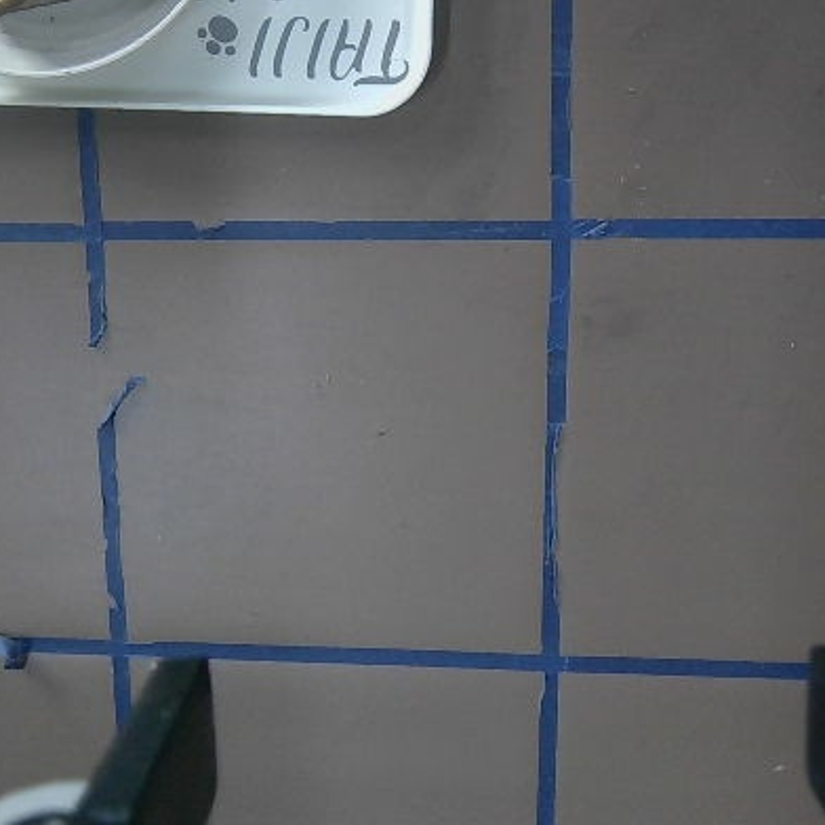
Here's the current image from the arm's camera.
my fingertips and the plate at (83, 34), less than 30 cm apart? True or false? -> false
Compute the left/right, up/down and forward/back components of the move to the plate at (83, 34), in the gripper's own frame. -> left 19.1 cm, then up 16.5 cm, then forward 35.8 cm
